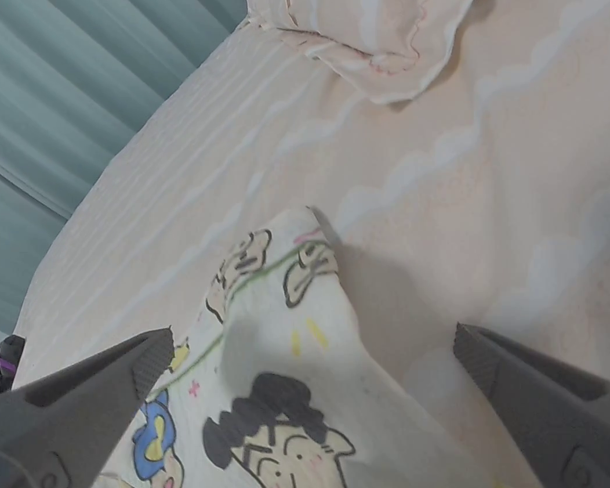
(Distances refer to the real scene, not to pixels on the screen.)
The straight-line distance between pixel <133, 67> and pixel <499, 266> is 137.4 cm.
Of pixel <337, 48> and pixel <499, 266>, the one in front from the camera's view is pixel <499, 266>.
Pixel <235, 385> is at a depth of 11.0 cm.
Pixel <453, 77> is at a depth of 13.6 cm.
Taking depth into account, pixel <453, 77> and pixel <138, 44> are 128.8 cm apart.
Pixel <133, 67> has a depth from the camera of 97.8 cm.
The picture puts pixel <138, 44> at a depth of 92.6 cm.
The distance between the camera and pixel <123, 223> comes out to 40.4 cm.
